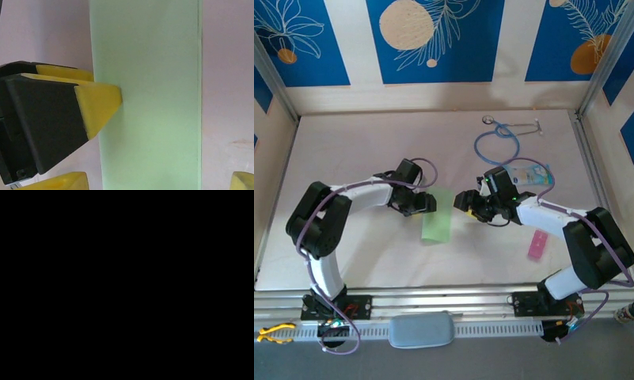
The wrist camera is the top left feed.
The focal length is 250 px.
the paper at (148, 102) along-axis offset from the fingertips = 0.094m
the paper at (148, 102) lateral offset from jaws = left by 0.008m
